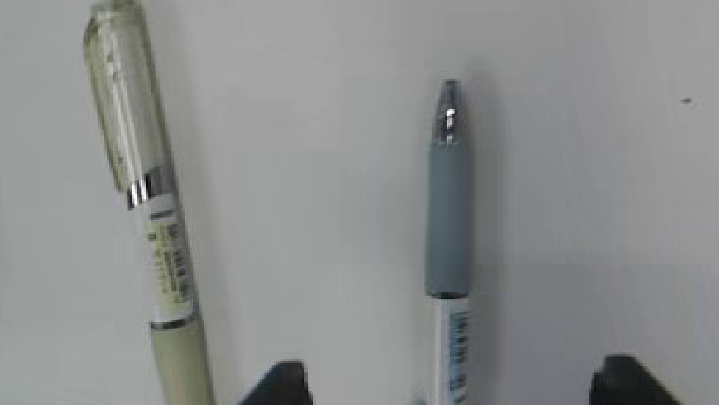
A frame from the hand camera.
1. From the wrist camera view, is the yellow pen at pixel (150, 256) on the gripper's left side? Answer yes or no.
yes
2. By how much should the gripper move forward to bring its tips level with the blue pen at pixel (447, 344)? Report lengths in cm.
~9.0 centimeters
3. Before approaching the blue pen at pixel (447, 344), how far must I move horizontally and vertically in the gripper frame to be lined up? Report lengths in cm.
right: 0.1 centimeters and down: 5.4 centimeters
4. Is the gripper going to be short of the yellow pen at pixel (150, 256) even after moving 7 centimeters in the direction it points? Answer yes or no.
yes
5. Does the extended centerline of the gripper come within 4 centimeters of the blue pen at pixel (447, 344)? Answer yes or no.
no
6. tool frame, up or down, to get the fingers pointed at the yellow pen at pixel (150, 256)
down
